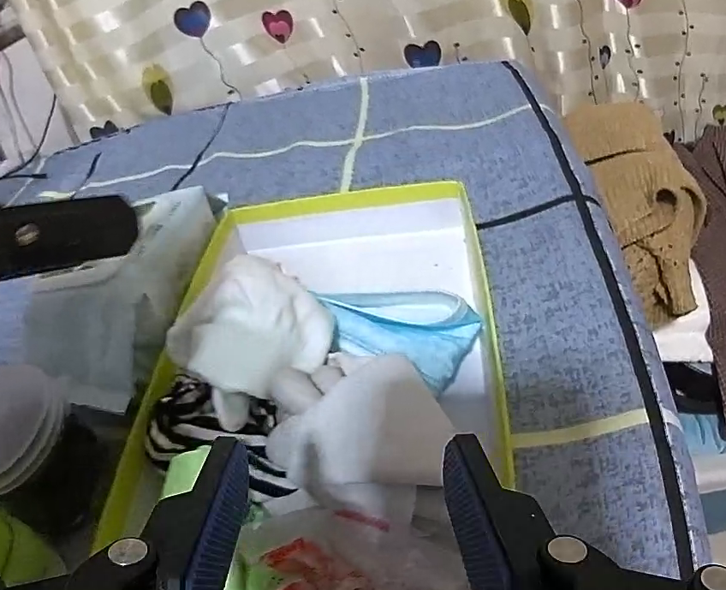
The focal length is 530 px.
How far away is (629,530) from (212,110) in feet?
2.015

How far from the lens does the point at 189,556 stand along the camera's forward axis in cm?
7.4

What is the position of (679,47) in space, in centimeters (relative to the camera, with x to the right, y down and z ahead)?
(45.0, -35.3, 58.9)

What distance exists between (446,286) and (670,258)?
0.917 feet

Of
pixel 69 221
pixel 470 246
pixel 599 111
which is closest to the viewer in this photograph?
pixel 69 221

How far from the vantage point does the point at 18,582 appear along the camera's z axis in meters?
0.159

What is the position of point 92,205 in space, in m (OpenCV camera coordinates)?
(-0.078, -0.027, 0.137)

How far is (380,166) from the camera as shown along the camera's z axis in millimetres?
410

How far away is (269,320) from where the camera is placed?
0.213m

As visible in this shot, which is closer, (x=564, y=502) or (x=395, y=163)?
(x=564, y=502)

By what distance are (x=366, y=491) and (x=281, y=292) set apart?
0.095 meters

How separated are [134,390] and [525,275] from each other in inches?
8.29

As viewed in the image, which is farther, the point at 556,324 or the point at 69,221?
the point at 556,324

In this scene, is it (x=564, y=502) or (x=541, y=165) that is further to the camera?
(x=541, y=165)

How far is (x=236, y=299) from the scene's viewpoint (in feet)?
0.708

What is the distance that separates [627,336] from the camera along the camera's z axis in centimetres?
22.6

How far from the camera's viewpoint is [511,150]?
379 millimetres

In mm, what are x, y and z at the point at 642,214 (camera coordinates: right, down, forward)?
(259, -76, 436)

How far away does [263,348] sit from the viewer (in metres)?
0.206

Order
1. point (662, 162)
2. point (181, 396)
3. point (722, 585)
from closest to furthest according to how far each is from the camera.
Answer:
point (722, 585), point (181, 396), point (662, 162)

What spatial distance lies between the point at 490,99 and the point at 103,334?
396 mm

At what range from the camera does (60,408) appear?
8.03 inches

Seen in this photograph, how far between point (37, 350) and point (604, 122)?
57.3 centimetres
